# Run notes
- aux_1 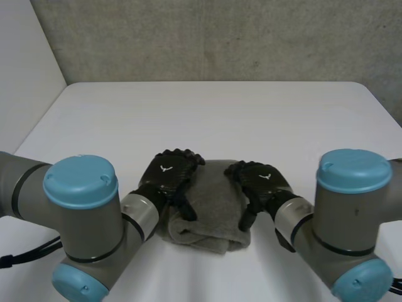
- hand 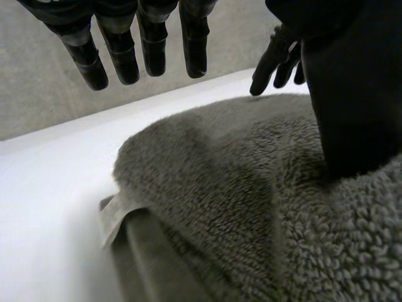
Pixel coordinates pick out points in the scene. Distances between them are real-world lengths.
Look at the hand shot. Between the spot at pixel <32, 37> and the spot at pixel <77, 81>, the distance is 117 millimetres.
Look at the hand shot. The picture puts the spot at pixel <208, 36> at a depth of 740 millimetres.
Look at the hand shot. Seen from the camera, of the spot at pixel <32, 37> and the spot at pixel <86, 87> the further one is the spot at pixel <86, 87>.
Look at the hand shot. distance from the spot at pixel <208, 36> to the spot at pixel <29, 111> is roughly 521 millimetres
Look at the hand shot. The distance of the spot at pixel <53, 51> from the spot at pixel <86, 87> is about 99 millimetres.
